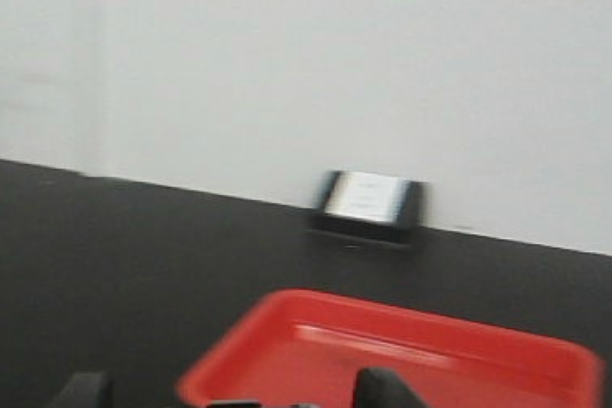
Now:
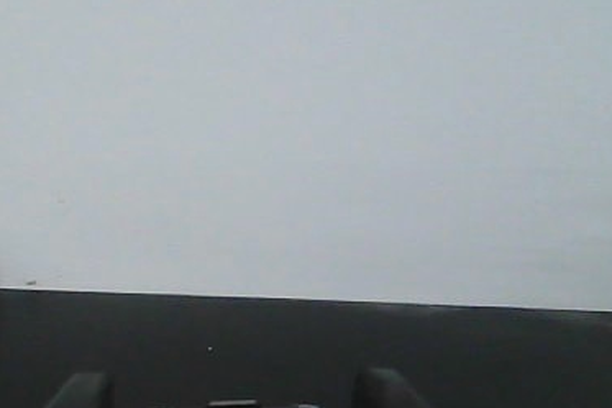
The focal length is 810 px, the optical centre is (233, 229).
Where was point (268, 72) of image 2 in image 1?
out of view
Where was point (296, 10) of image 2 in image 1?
out of view
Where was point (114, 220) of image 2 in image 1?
[546, 182]
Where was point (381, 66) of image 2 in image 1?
out of view
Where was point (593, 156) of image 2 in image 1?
out of view
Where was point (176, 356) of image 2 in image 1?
[603, 296]
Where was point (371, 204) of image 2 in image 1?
out of view
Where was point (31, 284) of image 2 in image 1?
[463, 229]
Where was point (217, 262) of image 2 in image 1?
out of view
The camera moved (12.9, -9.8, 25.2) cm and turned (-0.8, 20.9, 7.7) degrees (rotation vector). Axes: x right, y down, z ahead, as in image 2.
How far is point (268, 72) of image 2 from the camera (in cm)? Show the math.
In image 1: out of view, so can't triangulate
Depth ≈ 85.4 cm
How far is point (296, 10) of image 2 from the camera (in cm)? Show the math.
In image 1: out of view, so can't triangulate
Depth ≈ 82.4 cm
